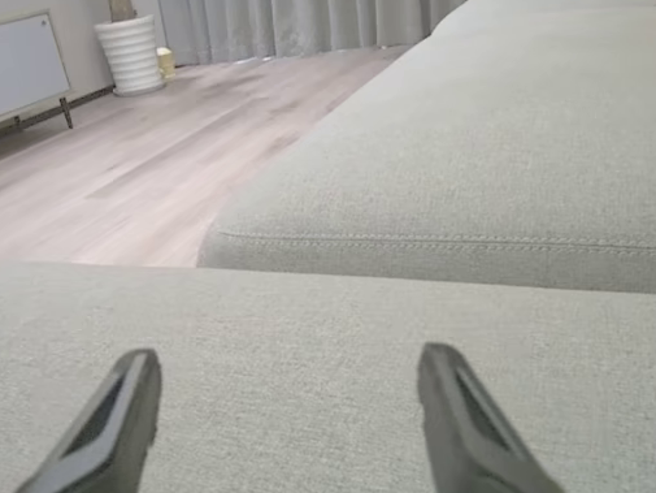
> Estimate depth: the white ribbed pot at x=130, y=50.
3373 millimeters.
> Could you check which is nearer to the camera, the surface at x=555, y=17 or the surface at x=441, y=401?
The surface at x=441, y=401.
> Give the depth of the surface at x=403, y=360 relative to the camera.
299 millimeters.
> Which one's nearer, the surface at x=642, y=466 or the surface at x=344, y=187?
The surface at x=642, y=466.
